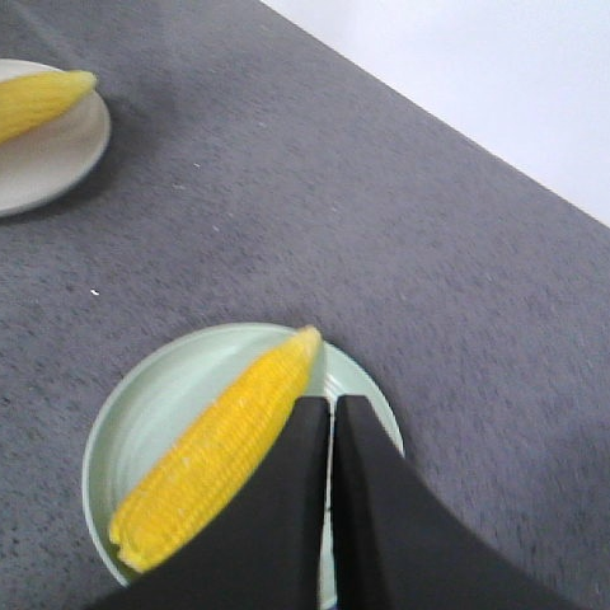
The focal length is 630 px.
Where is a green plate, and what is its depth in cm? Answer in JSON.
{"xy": [172, 386], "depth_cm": 41.9}
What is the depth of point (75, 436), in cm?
40.2
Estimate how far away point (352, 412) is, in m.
0.110
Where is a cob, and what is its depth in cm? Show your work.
Location: (202, 470)
Opposite edges: (122, 561), (321, 338)
Span in the image = √((321 - 122)² + (561 - 338)²) = 299 px
Actual span ≈ 17.8 cm
Depth = focal length · actual span / span in the image = 630 · 17.8 / 299 = 37.5 cm
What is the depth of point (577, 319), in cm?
51.9
